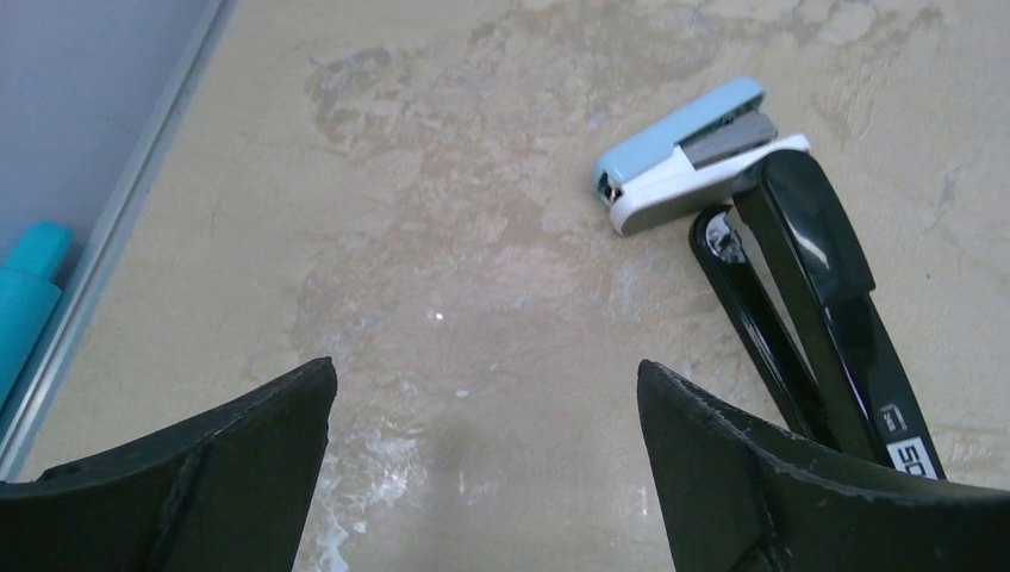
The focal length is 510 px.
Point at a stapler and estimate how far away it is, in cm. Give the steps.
Pixel: (667, 173)
Endpoints: (671, 115), (720, 200)
Size in pixels = sqrt((720 - 671)^2 + (200 - 115)^2) = 98 px
Actual size ≈ 5.0 cm
Distance from the camera = focal length * actual size / size in pixels = 510 * 5.0 / 98 = 26.0 cm
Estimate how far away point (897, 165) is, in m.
0.274
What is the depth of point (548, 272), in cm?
25.8
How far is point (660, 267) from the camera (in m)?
0.257
